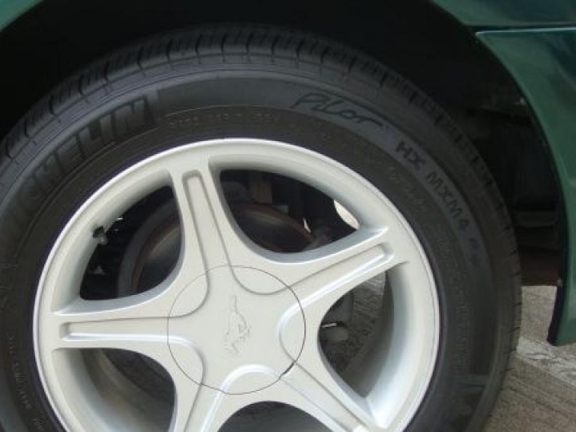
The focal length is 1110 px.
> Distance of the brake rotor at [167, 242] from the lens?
4.7 ft
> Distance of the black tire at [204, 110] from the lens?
4.0 ft
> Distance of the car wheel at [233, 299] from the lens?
4.3 ft
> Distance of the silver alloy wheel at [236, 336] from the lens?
4.3 ft
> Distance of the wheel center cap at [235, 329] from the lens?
4.3 ft
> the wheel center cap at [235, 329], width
0.5 ft
